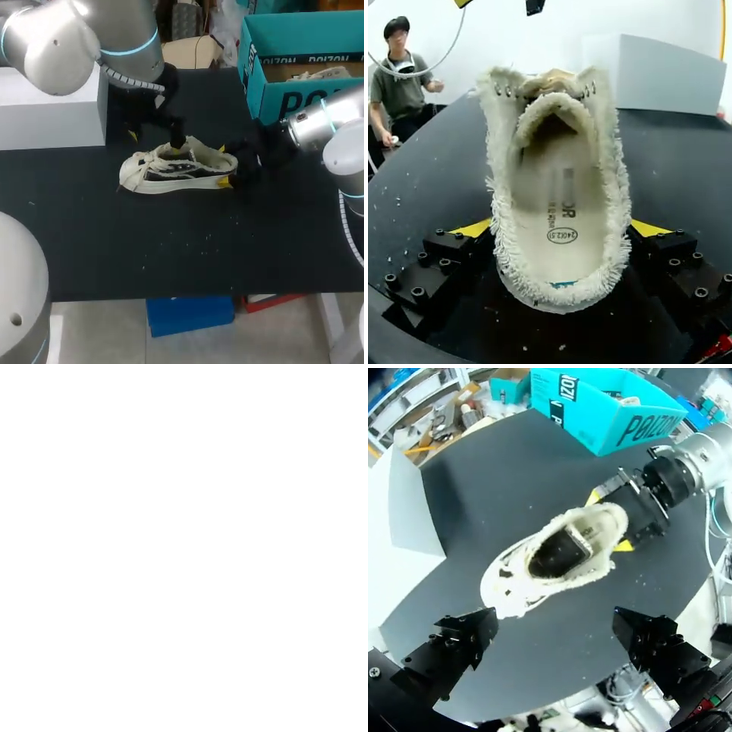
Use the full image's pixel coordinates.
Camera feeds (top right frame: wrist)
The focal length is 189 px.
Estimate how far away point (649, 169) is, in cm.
18.5
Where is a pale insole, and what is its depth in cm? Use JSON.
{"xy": [558, 201], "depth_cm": 11.8}
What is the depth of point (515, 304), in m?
0.081
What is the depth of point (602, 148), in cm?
10.8
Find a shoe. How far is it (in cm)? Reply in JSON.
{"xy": [556, 168], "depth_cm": 13.5}
